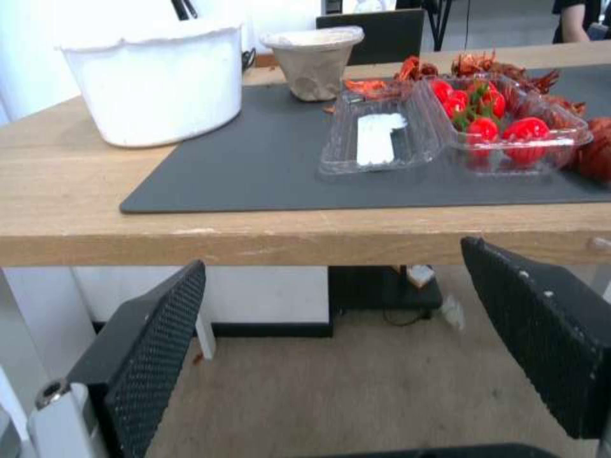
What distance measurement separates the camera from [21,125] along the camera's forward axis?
0.483m

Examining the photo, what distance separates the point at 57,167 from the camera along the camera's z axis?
34.8 cm

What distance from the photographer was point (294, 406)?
94.1 centimetres

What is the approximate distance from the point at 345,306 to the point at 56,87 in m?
1.019

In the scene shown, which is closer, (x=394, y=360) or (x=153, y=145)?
(x=153, y=145)

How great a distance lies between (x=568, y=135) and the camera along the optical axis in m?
0.220

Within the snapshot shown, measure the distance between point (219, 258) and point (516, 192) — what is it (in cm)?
22.6

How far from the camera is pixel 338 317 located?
1.197m

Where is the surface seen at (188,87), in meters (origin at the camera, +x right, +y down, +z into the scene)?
(-0.131, -0.121, 0.349)

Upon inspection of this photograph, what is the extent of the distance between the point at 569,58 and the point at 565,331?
0.735 m

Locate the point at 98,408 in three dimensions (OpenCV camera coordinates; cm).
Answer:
(-4.8, 3.1, 7.2)

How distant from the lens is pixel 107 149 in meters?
0.378

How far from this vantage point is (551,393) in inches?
3.03

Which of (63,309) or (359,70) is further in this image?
(63,309)

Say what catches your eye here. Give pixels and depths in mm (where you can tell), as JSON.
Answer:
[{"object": "open clear plastic box", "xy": [446, 130]}, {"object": "small beige bowl", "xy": [314, 58], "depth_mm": 402}, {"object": "large white bowl", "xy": [159, 80], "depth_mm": 333}]

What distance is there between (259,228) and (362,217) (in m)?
0.075

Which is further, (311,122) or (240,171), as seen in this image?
(311,122)

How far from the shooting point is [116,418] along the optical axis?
71 mm
